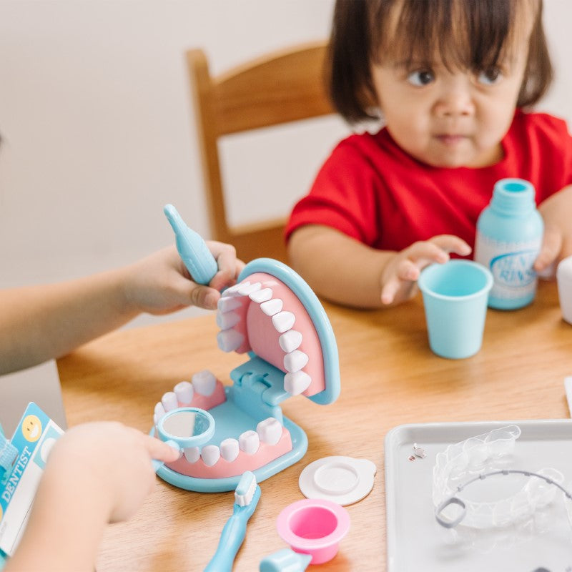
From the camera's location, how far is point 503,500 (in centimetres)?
57

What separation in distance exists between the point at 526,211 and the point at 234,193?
1467 mm

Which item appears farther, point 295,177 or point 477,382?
point 295,177

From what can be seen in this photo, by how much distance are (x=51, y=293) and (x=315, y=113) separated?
572 mm

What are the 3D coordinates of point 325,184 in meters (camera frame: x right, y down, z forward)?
(0.05, -0.14, 1.02)

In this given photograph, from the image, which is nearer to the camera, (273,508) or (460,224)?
(273,508)

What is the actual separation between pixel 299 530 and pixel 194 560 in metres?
0.08

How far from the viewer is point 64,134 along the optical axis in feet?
6.64

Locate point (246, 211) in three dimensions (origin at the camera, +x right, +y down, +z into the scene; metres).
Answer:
(-0.12, -0.22, 2.23)

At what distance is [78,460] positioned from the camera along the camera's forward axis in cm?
51

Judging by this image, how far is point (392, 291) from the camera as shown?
0.82m

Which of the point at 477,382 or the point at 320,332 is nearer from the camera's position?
the point at 320,332

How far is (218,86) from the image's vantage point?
1144 mm

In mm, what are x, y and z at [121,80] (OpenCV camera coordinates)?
(-428, -534, 1982)

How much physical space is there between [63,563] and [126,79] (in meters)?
1.69

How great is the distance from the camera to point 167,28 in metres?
1.95

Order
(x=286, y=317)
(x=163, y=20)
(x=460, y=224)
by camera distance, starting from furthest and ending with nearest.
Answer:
(x=163, y=20) > (x=460, y=224) > (x=286, y=317)

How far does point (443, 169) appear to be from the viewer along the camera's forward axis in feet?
3.43

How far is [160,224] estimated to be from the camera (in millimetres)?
2217

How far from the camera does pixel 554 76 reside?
3.76ft

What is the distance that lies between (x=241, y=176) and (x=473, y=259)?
1.26 meters

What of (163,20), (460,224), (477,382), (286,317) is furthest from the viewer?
(163,20)

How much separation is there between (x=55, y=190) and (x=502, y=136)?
1415 mm
